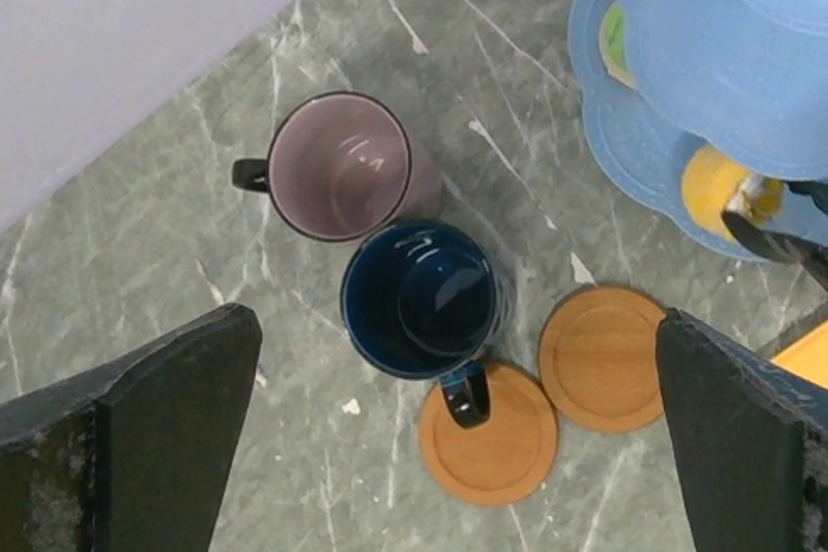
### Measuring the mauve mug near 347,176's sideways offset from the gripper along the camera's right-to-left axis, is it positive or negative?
positive

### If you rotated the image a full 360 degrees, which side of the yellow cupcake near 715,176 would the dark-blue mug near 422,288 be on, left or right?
left

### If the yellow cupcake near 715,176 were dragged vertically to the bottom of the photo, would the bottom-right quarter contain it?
yes

